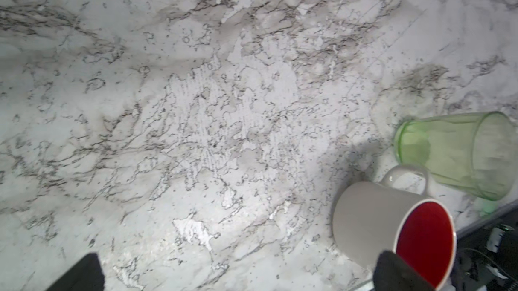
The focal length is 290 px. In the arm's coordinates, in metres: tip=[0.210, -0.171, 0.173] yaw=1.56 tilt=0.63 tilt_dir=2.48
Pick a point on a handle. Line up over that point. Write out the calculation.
Handle: at (404, 168)
Spot straight below the gripper: (155, 172)
Offset right in the picture ≈ 0.260 m
Offset up in the picture ≈ -0.009 m
Picture right, in the arm's axes = (cos(yaw), sin(yaw)) = (cos(1.56), sin(1.56)) = (0.011, 1.000)
Picture up, in the arm's axes = (-sin(yaw), cos(yaw)) = (-1.000, 0.011)
Move = offset right * picture right + offset up * picture up = 0.260 * (0.011, 1.000) + (-0.009) * (-1.000, 0.011) = (0.012, 0.260) m
Goal = tip + move = (0.210, -0.171) + (0.012, 0.260) = (0.222, 0.089) m
Distance to move = sqrt(0.012^2 + 0.260^2) = 0.260 m
Already lined up (within 0.02 m)? 0.260 >= 0.02, so no
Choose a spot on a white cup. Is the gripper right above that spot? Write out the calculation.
White cup: at (384, 218)
Spot straight below the gripper: (155, 172)
Offset right in the picture ≈ 0.191 m
Offset up in the picture ≈ -0.042 m
Picture right, in the arm's axes = (cos(yaw), sin(yaw)) = (cos(1.56), sin(1.56)) = (0.011, 1.000)
Picture up, in the arm's axes = (-sin(yaw), cos(yaw)) = (-1.000, 0.011)
Move = offset right * picture right + offset up * picture up = 0.191 * (0.011, 1.000) + (-0.042) * (-1.000, 0.011) = (0.044, 0.191) m
Goal = tip + move = (0.210, -0.171) + (0.044, 0.191) = (0.254, 0.020) m
Distance to move = sqrt(0.044^2 + 0.191^2) = 0.196 m
Lined up (within 0.02 m)? 0.196 >= 0.02, so no
